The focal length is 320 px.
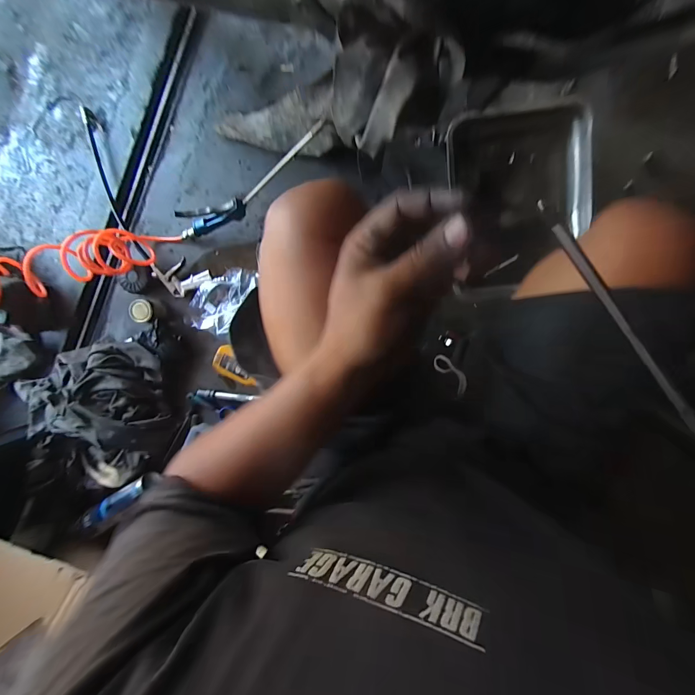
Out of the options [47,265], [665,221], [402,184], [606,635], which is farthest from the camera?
[47,265]

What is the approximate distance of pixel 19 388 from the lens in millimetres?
734

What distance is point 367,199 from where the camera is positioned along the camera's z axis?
65.1cm

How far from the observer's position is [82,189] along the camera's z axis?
0.718 m

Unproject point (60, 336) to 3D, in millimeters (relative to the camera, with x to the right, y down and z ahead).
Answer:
(-668, -27, 738)

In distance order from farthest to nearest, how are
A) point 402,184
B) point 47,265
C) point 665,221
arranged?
point 47,265, point 402,184, point 665,221

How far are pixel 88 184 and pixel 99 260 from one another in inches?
9.47

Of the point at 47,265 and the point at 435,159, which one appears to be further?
the point at 47,265

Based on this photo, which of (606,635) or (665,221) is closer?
(606,635)

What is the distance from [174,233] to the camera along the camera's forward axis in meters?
0.705

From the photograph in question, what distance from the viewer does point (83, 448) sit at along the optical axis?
71.0 cm

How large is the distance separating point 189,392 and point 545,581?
0.712 metres

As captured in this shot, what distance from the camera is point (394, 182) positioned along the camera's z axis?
634 millimetres

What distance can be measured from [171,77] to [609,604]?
1.020 m

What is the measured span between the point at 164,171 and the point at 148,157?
0.170 ft

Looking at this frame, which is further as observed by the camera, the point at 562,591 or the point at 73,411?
the point at 73,411

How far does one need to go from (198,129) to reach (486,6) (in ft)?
1.986

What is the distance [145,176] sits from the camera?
2.265 feet

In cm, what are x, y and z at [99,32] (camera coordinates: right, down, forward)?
(-52.4, -66.6, 67.2)

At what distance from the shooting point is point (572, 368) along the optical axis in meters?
0.311

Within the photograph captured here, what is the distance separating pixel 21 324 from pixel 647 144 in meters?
1.320

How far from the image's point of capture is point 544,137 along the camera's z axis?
595 mm

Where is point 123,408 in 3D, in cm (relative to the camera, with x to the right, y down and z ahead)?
(-47.5, 13.0, 67.3)
